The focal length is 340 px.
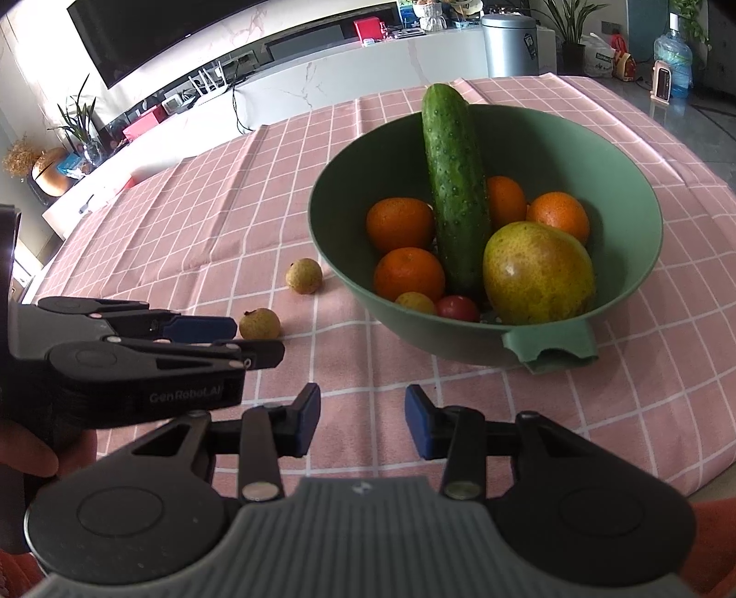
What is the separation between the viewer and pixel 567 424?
154 mm

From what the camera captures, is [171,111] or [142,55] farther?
[171,111]

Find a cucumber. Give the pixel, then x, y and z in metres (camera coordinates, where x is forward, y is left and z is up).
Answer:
(453,183), at (0.194, -0.054, 0.076)

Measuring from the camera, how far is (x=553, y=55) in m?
1.19

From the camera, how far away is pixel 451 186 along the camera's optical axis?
0.19 meters

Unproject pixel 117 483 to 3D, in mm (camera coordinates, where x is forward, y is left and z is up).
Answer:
(48, 48, -34)

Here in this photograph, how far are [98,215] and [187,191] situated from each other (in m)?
0.33

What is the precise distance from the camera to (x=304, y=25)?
1.31m

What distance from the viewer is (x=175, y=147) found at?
4.964 ft

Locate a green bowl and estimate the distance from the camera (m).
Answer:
(644, 183), 0.132 m

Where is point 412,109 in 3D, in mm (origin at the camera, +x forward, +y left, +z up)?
(417, -67, 277)

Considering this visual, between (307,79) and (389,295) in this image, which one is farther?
(307,79)

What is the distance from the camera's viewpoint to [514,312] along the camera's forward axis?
0.16 m

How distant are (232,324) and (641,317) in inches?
11.02

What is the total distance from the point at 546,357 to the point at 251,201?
35.0 cm

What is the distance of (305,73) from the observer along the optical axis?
132.2 cm

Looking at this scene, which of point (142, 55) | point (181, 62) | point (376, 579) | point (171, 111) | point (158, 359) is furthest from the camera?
point (171, 111)

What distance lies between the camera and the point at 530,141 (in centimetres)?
21.0

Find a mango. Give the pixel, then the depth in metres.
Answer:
(537,272), 0.145 metres

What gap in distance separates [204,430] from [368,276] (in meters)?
0.14
